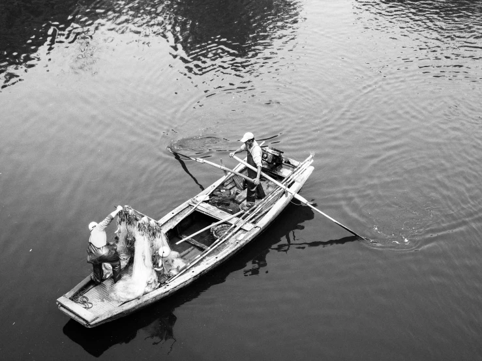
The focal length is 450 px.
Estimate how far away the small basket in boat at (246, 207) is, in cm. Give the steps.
Opposite edges: (239, 208), (255, 203)
Real size ≈ 42.6 cm
Size in pixels = √((255 − 239)² + (208 − 203)²) = 17 px
Distance = focal length × real size ÷ size in pixels = 450 × 42.6 ÷ 17 = 1127.6 cm
